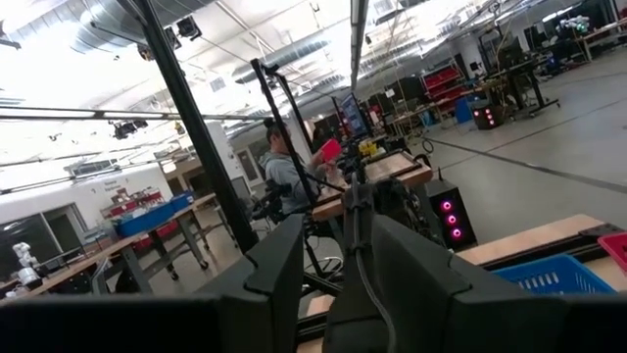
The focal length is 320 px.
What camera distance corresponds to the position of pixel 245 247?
0.726 meters

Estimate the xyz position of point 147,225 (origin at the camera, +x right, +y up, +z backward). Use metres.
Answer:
(-2.043, -0.633, -3.937)

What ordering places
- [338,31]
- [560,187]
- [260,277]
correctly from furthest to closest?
[338,31]
[560,187]
[260,277]

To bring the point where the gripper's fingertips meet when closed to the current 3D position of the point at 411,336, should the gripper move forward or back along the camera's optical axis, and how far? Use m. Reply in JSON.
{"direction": "back", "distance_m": 0.032}

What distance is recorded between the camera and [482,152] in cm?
465.2

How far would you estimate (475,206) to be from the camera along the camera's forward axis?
3162 millimetres

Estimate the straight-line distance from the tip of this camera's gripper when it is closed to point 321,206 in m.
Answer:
1.975

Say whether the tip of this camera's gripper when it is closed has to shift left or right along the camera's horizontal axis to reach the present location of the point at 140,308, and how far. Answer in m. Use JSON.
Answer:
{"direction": "left", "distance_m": 0.029}

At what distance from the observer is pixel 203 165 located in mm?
708

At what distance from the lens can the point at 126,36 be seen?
103.41 inches

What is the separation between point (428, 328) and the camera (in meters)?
0.069

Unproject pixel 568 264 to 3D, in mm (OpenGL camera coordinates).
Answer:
(276, -97, -340)

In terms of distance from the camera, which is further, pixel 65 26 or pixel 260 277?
pixel 65 26

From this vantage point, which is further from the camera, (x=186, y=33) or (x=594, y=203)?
(x=186, y=33)

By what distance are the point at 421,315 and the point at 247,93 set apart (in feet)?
17.663

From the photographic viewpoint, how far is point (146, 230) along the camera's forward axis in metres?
3.867

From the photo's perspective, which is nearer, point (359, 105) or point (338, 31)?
point (359, 105)

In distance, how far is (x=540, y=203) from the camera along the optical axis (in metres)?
2.688

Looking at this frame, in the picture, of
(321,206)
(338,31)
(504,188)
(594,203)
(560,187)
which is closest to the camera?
(321,206)

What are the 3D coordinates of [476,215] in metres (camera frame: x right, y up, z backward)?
(1.545, -0.387, -2.980)

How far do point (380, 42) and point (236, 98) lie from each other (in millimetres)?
2603

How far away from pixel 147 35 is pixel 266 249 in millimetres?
765

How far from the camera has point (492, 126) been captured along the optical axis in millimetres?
5483

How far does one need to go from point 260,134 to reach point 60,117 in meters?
3.086

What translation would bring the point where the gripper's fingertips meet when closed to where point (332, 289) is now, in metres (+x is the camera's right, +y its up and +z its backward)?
(0.037, -0.247, -0.622)

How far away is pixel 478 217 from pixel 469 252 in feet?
7.817

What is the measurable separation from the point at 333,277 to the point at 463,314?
2694 mm
